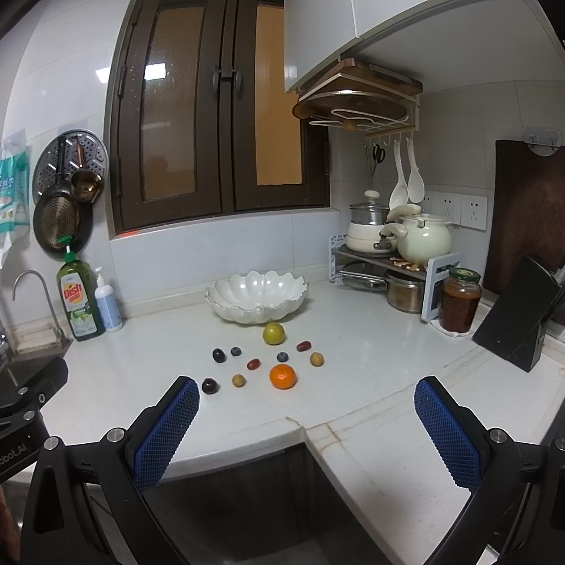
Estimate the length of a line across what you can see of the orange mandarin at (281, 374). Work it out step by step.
Actual size: about 4.7 cm
Endpoints: (276, 364), (289, 389)
Apparent size = sqrt((289 - 276)^2 + (389 - 364)^2) = 28 px
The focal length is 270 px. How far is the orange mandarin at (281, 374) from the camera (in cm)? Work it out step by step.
Depth = focal length * actual size / apparent size = 270 * 4.7 / 28 = 45.3 cm
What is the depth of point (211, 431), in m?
0.352
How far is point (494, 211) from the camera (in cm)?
52.2
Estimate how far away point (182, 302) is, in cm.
78.2
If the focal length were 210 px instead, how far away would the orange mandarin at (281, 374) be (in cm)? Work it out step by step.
Depth = focal length * actual size / apparent size = 210 * 4.7 / 28 = 35.2 cm
